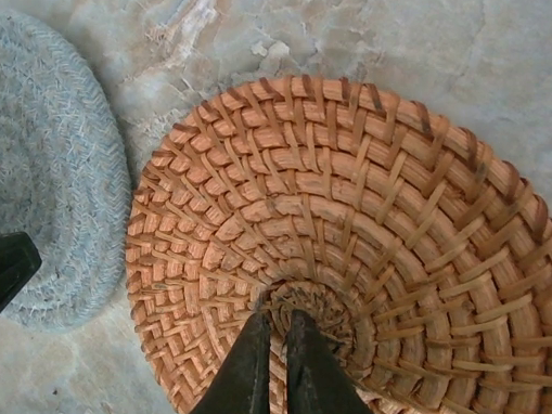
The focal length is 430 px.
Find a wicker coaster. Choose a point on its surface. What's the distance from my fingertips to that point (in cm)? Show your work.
Where the fingertips would meet: at (278, 334), depth ≈ 9.5 cm
Wicker coaster: at (385, 223), depth ≈ 8.2 cm
Forward = object depth - fingertip depth = 8.2 - 9.5 = -1.3 cm
Right of the fingertips ≈ 2.0 cm
Down from the fingertips ≈ -2.6 cm
Total distance = sqrt(forward^2 + right^2 + down^2) = sqrt((-1.3)^2 + 2.0^2 + (-2.6)^2) = 3.5 cm
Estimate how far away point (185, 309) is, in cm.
11.2
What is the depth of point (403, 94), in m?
0.082
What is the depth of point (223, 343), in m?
0.107
